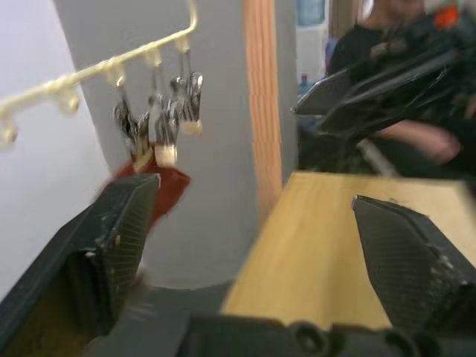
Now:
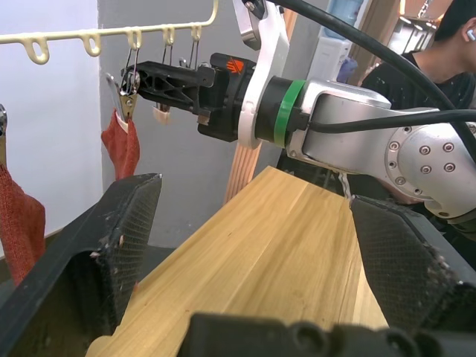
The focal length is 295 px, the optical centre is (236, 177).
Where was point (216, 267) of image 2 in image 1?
[278, 305]
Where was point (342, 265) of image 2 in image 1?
hidden
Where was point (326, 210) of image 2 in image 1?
hidden
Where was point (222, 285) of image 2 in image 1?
hidden
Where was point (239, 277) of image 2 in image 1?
[310, 309]
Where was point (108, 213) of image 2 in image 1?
on the gripper
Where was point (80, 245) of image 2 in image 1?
on the gripper
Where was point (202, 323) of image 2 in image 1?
on the gripper
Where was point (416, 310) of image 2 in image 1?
on the gripper
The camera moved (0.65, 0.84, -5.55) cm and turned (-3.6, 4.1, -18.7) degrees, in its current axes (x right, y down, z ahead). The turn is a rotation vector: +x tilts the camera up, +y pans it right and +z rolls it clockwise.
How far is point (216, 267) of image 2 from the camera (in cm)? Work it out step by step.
Match in image 1: (278, 305)
Lens distortion: small
With the camera's turn undone = (278, 305) rotated by (3.6, -4.1, 18.7) degrees = (217, 287)
Disparity in y = 287 - 267 = 20 px
Pixels from centre = 287 - 177 = 110 px
Depth = (focal length × move down - pixels from centre × move ahead) / disparity = (295 × 0.84 - 110 × (-5.55)) / 20 = (247.8 - (-610.5)) / 20 = 858.3 / 20 = 42.9 cm
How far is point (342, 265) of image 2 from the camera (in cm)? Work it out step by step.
Match in image 1: hidden, so can't triangulate
Depth ≈ 46.2 cm
